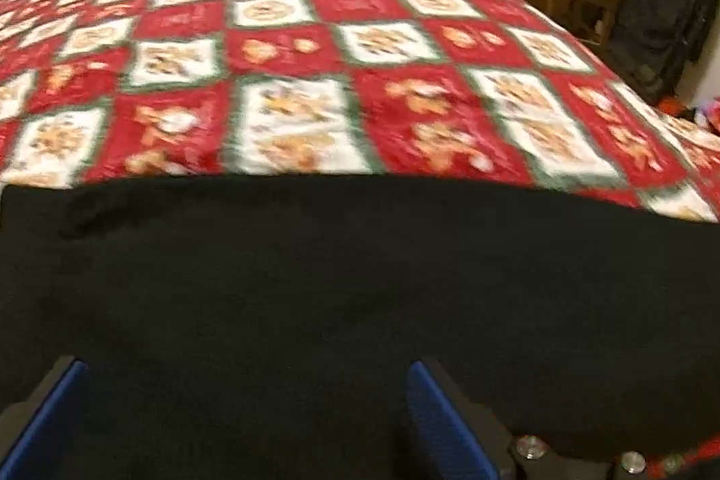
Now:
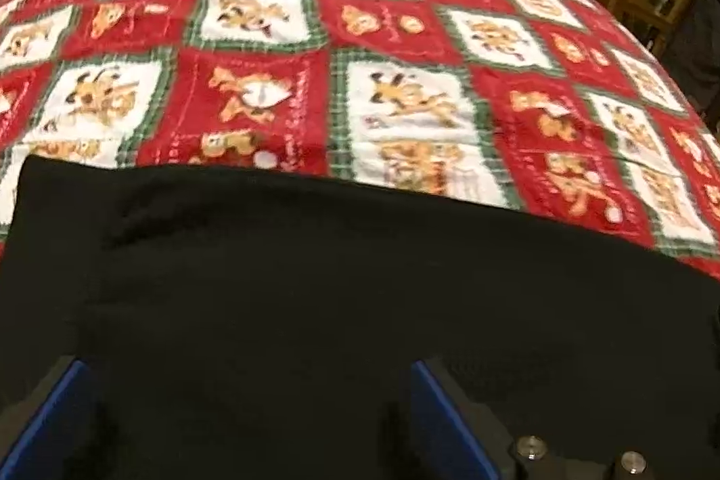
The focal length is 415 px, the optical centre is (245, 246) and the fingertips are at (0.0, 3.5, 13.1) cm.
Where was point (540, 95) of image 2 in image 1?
[416, 81]
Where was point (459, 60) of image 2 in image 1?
[343, 67]
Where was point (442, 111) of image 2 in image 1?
[319, 111]
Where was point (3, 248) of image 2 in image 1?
out of view
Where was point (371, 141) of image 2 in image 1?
[255, 142]
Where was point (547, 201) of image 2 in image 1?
[409, 162]
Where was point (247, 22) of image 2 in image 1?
[167, 67]
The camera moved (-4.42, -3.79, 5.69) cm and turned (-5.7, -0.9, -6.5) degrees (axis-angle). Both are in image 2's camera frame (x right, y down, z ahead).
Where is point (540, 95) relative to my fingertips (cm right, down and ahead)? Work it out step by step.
Same point in image 1: (416, 81)
Lens distortion: too large to triangulate
Depth ≈ 21.1 cm
Right of the camera ≈ 19.6 cm
Down from the camera ≈ -10.0 cm
From the fingertips = (right, down, depth) − fingertips = (19.6, -10.0, 21.1) − (0.0, 3.5, 13.1) = (19.6, -13.5, 8.0) cm
Between the fingers? no
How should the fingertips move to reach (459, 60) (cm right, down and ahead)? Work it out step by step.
Same point in image 1: (343, 67)
Lens distortion: too large to triangulate
Depth ≈ 23.2 cm
Right of the camera ≈ 14.4 cm
Down from the camera ≈ -12.5 cm
From the fingertips = (right, down, depth) − fingertips = (14.4, -12.5, 23.2) − (0.0, 3.5, 13.1) = (14.4, -16.0, 10.1) cm
Between the fingers? no
